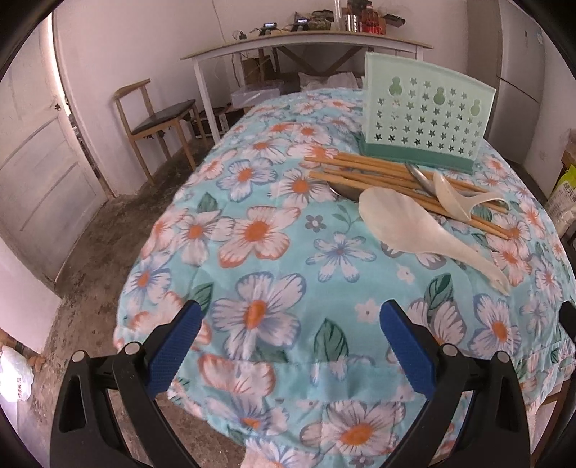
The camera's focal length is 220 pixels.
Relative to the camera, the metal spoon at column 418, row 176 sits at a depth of 0.182m.
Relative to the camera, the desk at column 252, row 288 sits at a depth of 0.154m.
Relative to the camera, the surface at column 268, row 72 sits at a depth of 1.440m.
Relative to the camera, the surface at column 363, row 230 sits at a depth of 0.175m.
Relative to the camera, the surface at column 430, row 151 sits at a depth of 0.233m.
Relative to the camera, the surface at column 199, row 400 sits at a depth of 0.125m.
